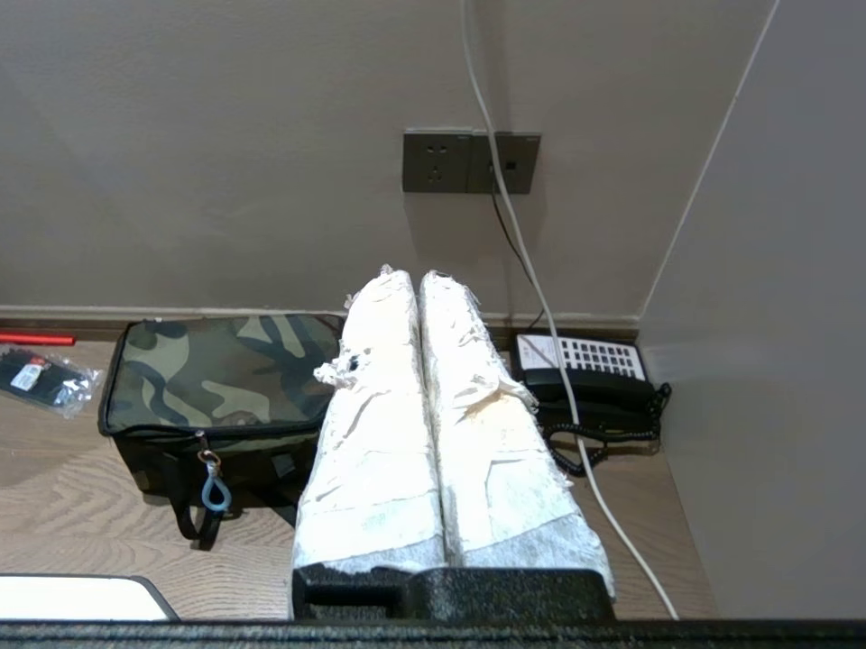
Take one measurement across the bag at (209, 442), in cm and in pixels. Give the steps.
Physical span ≈ 30.8 cm
Edges: (196, 539), (228, 318)
Span in the image = √((228 - 196)² + (539 - 318)²) = 223 px
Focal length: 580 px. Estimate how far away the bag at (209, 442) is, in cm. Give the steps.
Depth = focal length × physical span / span in the image = 580 × 30.8 / 223 = 80.1 cm
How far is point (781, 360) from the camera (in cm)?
61.9
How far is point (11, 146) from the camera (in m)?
0.794
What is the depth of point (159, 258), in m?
0.936
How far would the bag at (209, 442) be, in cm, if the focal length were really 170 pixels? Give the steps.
Depth = focal length × physical span / span in the image = 170 × 30.8 / 223 = 23.5 cm
